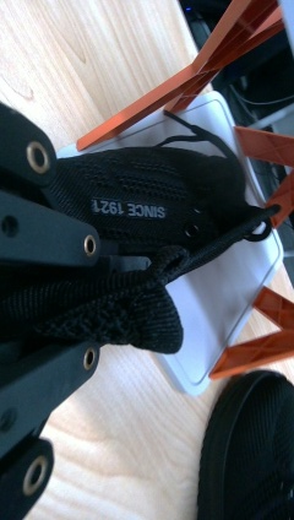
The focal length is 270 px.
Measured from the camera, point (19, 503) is 2 inches away.
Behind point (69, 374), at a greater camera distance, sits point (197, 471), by 9 inches.
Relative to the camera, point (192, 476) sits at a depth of 11 inches.
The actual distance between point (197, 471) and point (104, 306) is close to 12 inches.
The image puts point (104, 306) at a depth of 3 inches.
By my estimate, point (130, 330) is 3 inches from the camera.
